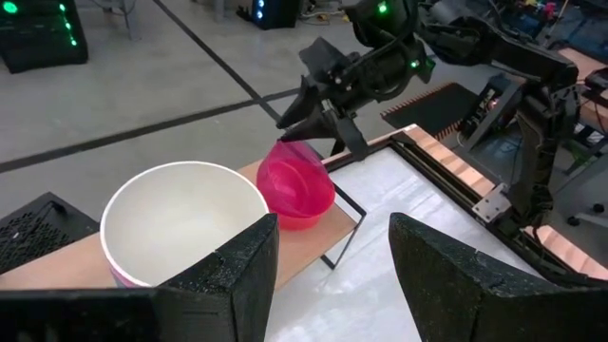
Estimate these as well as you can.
Comparing the point at (169, 49) with the point at (331, 18), the nearer to the camera is the point at (169, 49).
The camera's distance to the point at (522, 57) comes out to thirty-nine centimetres.
The distance between the lens and the point at (253, 118) is two hundred thirty centimetres.
The camera sees the point at (146, 123) at a depth of one hundred ninety-nine centimetres.
The z-distance from the camera to the point at (90, 69) is two hundred twenty-six centimetres.
Judging by eye, the point at (74, 25) is two hundred ten centimetres from the camera.
A string stretched from the point at (331, 18) to the point at (90, 69) would measure two hundred seventy-nine centimetres.
